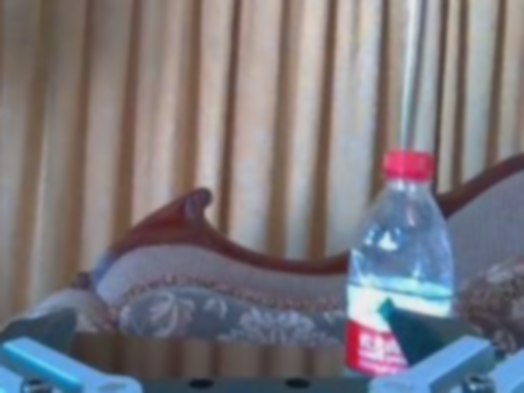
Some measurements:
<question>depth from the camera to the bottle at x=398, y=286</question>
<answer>Around 0.43 m.</answer>
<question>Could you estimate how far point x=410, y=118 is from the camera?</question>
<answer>Estimated at 2.43 m.</answer>
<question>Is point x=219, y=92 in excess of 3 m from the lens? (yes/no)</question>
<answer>no</answer>
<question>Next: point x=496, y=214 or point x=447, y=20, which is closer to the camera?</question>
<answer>Should be point x=496, y=214.</answer>
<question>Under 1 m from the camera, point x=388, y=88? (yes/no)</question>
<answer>no</answer>
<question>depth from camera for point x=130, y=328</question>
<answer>Around 1.56 m.</answer>
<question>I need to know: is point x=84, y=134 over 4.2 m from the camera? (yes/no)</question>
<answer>no</answer>
